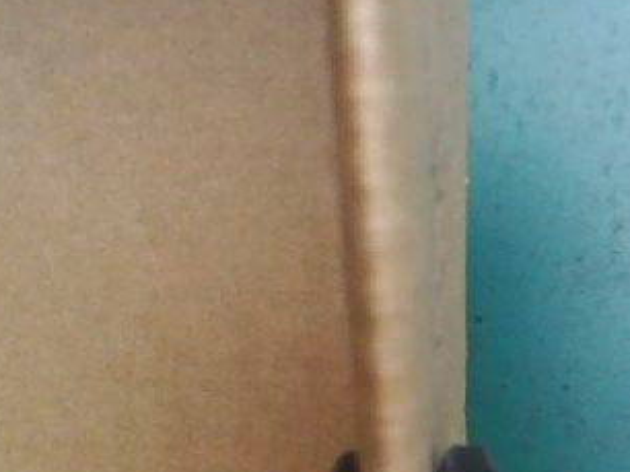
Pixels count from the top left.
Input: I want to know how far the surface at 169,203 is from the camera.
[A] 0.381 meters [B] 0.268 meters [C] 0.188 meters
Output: [C] 0.188 meters
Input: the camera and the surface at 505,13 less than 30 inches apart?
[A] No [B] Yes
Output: [B] Yes
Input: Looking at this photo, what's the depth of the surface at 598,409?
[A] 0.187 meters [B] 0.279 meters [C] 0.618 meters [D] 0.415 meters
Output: [B] 0.279 meters
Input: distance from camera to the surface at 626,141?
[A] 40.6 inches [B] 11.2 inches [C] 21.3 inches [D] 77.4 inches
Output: [B] 11.2 inches
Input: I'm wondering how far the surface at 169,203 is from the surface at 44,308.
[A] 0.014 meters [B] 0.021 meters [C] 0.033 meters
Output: [C] 0.033 meters
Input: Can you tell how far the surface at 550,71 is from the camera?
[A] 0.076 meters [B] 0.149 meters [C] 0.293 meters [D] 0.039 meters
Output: [C] 0.293 meters
